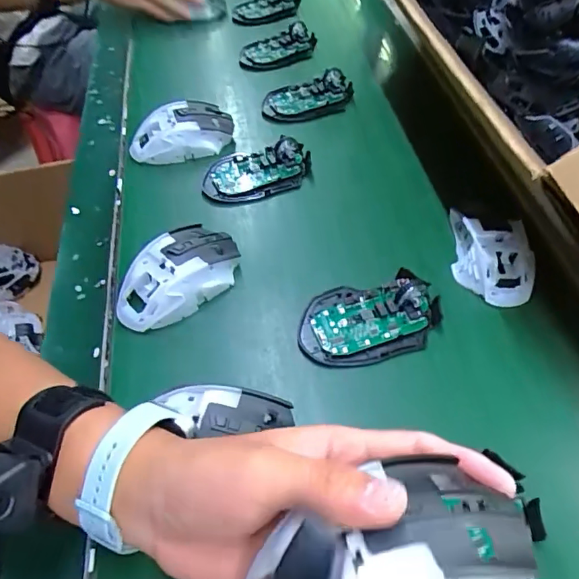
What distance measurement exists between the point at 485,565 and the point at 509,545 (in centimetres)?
1.5

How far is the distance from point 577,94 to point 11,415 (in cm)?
53.2

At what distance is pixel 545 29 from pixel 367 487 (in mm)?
502

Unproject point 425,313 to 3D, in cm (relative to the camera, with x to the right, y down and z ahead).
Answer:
(11.0, 1.9, 39.5)

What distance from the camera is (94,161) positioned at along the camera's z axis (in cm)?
52.6

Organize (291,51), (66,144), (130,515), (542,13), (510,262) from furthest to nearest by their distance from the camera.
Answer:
(66,144) > (291,51) > (542,13) > (510,262) > (130,515)

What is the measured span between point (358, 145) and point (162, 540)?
452 mm

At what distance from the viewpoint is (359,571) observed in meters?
0.170

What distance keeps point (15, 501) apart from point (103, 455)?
0.042 m

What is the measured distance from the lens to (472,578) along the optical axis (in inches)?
6.60

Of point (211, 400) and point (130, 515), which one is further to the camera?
point (211, 400)

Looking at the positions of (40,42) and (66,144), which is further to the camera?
(66,144)

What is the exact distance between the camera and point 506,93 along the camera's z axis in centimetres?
46.2

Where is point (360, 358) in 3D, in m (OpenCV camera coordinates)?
(0.055, 0.054, 0.379)

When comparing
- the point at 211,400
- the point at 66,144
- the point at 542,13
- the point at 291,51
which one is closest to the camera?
the point at 211,400

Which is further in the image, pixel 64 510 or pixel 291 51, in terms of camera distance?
pixel 291 51

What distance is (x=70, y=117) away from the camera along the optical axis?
1.120 meters

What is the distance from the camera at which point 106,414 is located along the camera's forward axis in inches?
11.18

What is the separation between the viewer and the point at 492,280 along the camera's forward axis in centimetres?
41.0

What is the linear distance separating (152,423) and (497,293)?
0.296 metres

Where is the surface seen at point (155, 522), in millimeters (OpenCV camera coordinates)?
(-61, 107, 224)

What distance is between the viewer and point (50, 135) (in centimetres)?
118.9

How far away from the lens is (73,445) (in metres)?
0.268
